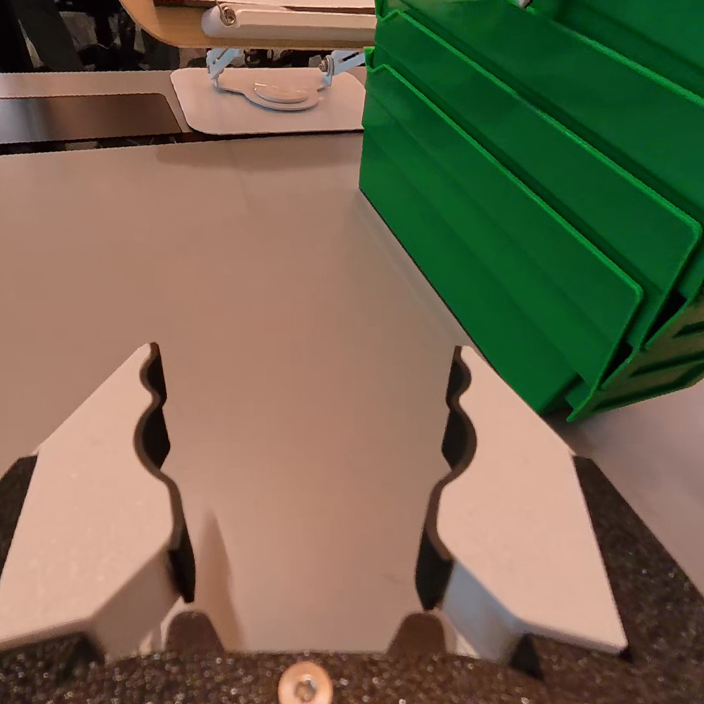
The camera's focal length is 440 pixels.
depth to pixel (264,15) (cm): 34.8
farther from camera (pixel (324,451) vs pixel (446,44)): pixel (446,44)
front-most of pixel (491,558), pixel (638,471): pixel (491,558)
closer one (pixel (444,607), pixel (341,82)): pixel (444,607)
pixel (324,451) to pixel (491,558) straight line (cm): 16.6
